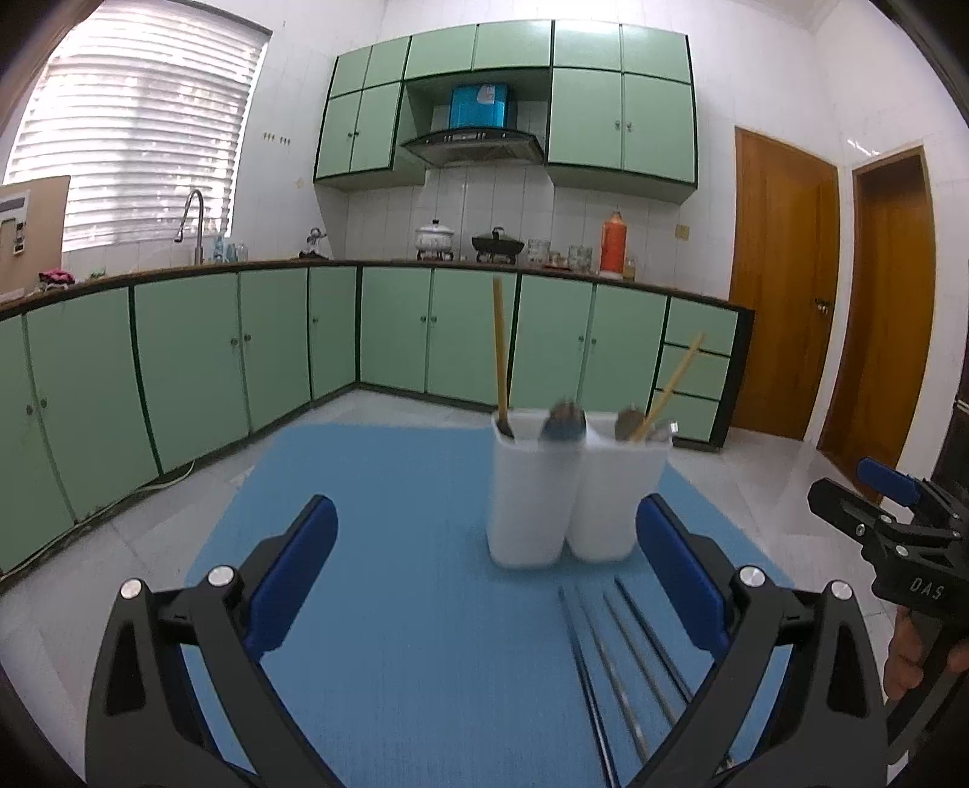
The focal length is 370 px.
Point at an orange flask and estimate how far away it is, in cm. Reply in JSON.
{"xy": [613, 228], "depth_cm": 158.6}
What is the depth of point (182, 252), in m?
1.207
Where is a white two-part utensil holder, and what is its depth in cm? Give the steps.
Pixel: (536, 474)
Edges: (492, 487), (577, 490)
Size in the image = √((577 − 492)² + (490 − 487)²) = 85 px
True size ≈ 6.6 cm
Distance = focal length × true size / size in the image = 370 × 6.6 / 85 = 28.7 cm
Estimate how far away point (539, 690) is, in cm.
18.5
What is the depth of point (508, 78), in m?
1.566
